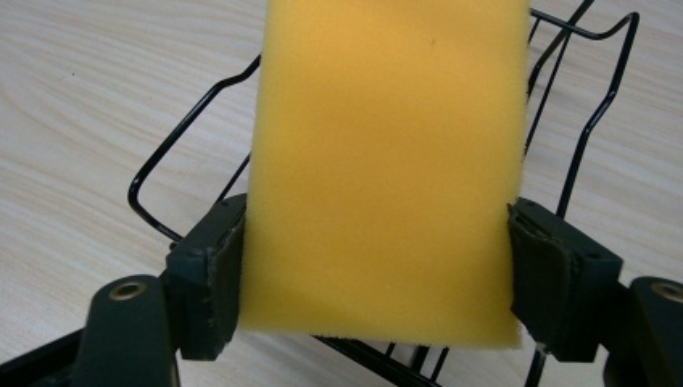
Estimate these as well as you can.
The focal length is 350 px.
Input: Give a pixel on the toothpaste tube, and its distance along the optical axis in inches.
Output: No toothpaste tube visible.
Input: Does this frame include the yellow sponge? Yes or no?
Output: Yes.
